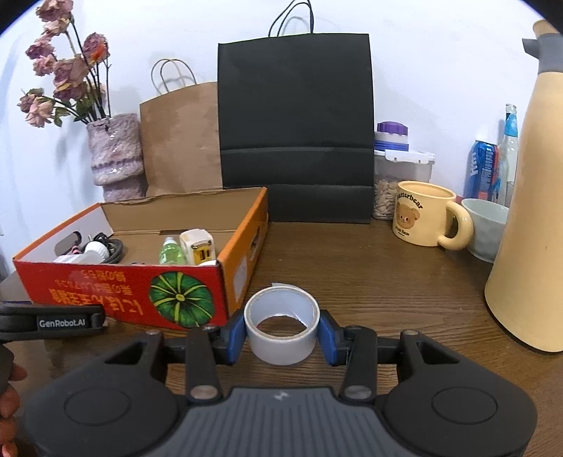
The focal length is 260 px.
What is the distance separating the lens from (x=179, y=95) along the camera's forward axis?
0.419m

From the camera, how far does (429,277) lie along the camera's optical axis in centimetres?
27.2

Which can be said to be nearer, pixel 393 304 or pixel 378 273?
pixel 393 304

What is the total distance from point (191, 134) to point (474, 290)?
20.60 inches

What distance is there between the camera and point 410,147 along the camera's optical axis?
1.494 feet

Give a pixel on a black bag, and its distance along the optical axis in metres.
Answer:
[296,127], 0.375 metres

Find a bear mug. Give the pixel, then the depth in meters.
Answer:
(422, 214), 0.322 meters

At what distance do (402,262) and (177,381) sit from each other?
282 millimetres

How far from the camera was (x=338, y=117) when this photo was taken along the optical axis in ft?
1.166

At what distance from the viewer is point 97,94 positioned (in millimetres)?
382

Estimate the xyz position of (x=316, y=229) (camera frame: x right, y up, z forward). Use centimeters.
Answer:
(5.3, 4.0, 40.9)

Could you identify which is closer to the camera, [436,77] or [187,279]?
[187,279]

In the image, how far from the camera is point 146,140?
18.87 inches

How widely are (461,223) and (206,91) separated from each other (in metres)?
0.481

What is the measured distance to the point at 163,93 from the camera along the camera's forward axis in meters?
0.466

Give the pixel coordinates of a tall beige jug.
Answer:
(531, 225)

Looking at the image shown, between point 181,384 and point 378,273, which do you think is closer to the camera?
point 181,384

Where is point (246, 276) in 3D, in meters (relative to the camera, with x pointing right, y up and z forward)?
(-0.036, -0.022, 0.257)

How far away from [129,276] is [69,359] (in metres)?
0.113

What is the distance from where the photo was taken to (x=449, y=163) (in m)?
0.453
